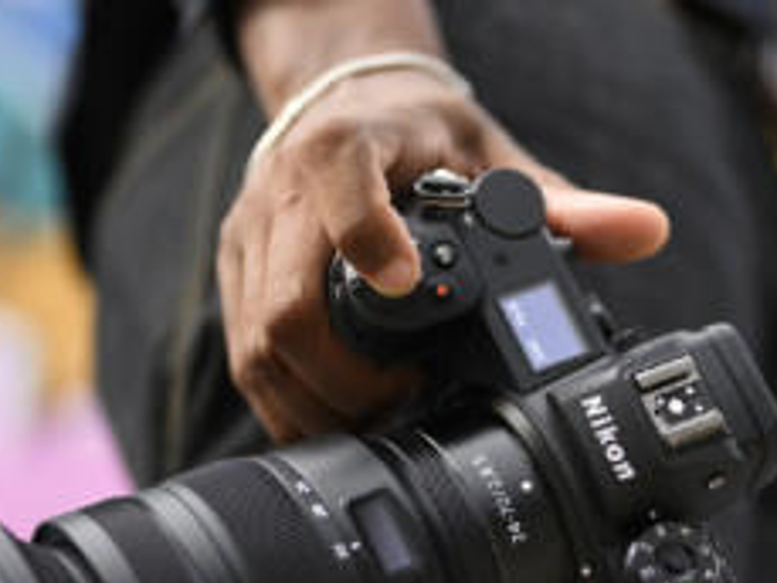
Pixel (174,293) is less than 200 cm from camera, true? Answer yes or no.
Yes.
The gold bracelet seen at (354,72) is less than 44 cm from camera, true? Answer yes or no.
No.
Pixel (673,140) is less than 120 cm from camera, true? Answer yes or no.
Yes.
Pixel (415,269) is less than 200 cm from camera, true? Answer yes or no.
Yes.
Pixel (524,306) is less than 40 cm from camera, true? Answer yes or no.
No.
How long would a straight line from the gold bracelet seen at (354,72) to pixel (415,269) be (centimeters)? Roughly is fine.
Approx. 8 cm.
